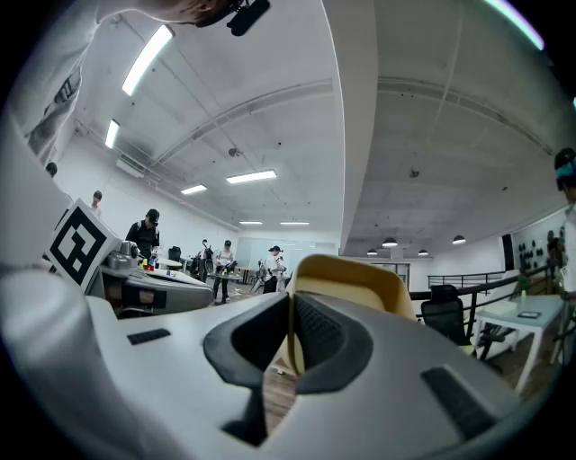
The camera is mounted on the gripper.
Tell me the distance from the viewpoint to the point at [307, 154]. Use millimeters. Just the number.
3012

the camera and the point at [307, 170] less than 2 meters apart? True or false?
False

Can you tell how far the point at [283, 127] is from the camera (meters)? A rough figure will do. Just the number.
2.33

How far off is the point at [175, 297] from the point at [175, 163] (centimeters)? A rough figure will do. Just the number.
554

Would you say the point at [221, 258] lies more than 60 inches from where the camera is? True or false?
True

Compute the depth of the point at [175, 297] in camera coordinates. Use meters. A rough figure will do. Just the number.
0.11

